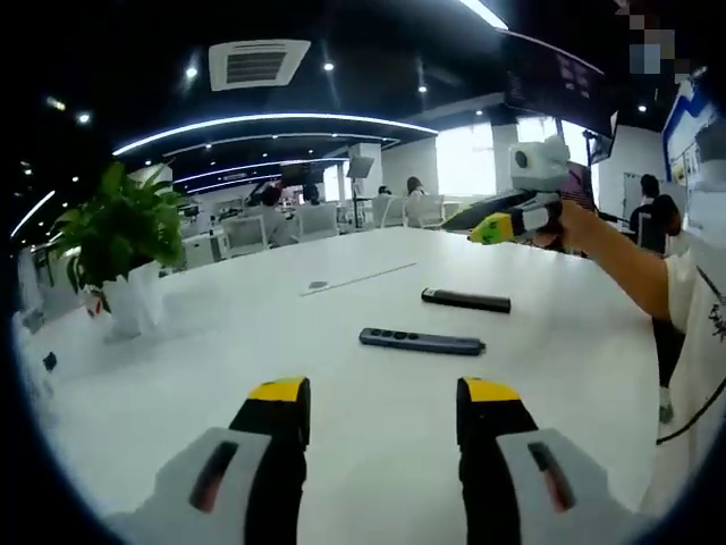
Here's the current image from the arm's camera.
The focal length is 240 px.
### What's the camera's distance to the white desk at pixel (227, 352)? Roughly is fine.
0.3 m.

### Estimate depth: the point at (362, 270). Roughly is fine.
0.6 m.

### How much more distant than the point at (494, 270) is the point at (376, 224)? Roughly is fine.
2.6 m.

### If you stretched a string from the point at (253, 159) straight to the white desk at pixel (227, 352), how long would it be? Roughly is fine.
7.0 m.

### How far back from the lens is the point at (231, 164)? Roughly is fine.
5.0 m.

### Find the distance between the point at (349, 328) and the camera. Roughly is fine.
0.3 m.

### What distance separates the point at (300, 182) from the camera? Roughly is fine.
3.0 m.

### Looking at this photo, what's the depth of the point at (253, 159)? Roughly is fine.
5.4 m.

